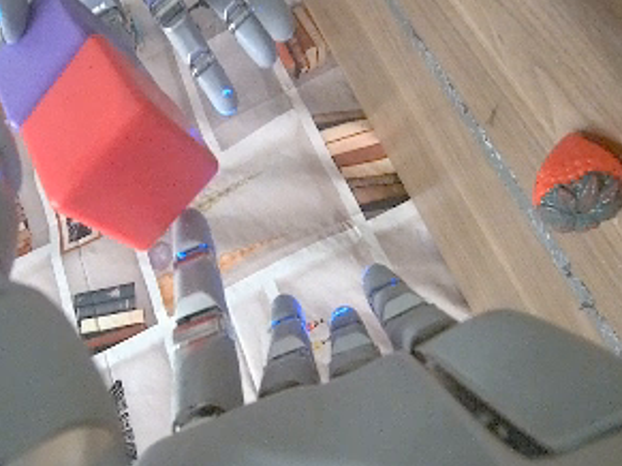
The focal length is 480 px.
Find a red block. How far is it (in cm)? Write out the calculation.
Pixel: (127, 167)
Edges: (46, 94), (182, 209)
Apparent size = sqrt((182 - 46)^2 + (209 - 94)^2) = 178 px
True size ≈ 5.3 cm
Distance from the camera = focal length * true size / apparent size = 480 * 5.3 / 178 = 14.3 cm
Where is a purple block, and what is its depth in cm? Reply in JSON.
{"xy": [30, 60], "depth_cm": 16.0}
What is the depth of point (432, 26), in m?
0.376
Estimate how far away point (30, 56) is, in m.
0.160
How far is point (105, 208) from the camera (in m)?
0.144
